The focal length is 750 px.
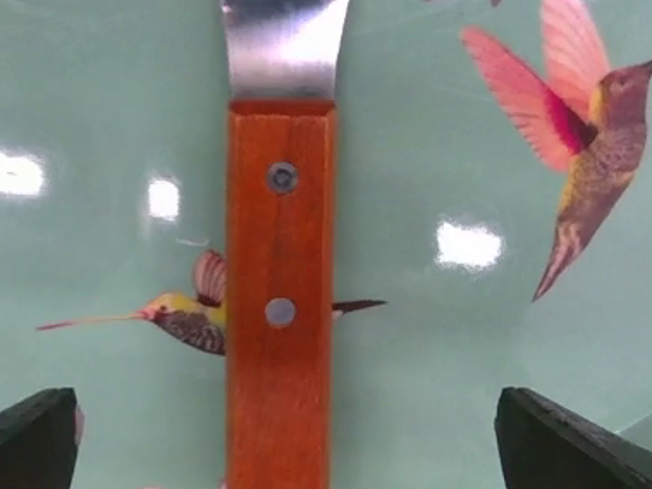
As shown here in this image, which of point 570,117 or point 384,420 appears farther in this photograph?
point 384,420

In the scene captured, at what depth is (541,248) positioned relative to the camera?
18.7 centimetres

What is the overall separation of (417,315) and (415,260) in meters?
0.015

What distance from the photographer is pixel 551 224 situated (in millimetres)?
185

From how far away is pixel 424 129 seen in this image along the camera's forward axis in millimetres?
173

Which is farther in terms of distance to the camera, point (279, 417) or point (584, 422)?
point (279, 417)

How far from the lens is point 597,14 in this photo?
0.547 ft

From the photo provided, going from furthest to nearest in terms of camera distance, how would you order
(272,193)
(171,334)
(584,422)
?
(171,334) > (272,193) > (584,422)

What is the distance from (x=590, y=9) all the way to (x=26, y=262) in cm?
14.1

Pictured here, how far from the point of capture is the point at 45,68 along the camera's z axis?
0.161 metres

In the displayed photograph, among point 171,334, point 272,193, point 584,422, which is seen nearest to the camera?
point 584,422

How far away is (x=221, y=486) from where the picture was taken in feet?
0.679

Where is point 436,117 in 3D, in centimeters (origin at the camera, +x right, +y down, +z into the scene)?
(2.5, -2.8, 17.2)

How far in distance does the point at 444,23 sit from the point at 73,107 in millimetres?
83

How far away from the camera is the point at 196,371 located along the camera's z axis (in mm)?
192

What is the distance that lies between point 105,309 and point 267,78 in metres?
0.070

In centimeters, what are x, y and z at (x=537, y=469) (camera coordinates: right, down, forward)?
(3.5, 3.8, 12.4)

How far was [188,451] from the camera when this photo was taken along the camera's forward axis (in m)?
0.202

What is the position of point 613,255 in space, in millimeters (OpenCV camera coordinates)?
(72, 3, 190)

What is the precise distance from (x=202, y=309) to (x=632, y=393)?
12.0 centimetres

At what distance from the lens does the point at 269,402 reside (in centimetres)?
17.6

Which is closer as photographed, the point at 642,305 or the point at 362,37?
the point at 362,37

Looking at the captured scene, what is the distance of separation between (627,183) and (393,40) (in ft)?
0.220
